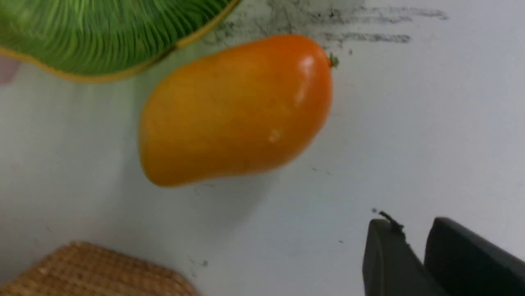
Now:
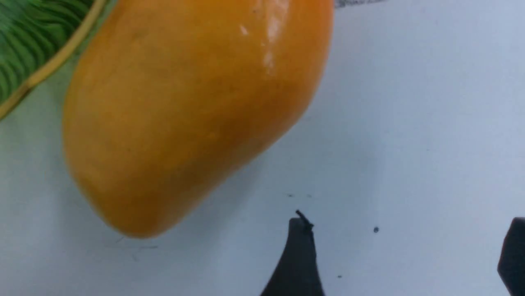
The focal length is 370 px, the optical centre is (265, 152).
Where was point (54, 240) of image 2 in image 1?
hidden
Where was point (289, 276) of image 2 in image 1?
on the gripper
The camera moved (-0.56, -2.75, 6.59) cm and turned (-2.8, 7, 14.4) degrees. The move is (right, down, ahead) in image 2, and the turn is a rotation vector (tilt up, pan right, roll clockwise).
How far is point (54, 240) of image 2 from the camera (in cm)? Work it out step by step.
Same point in image 1: hidden, so can't triangulate
Estimated depth: about 18.4 cm
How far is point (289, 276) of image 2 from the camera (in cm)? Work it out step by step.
Same point in image 1: it moves with the camera, so can't triangulate
Estimated depth: about 8.0 cm
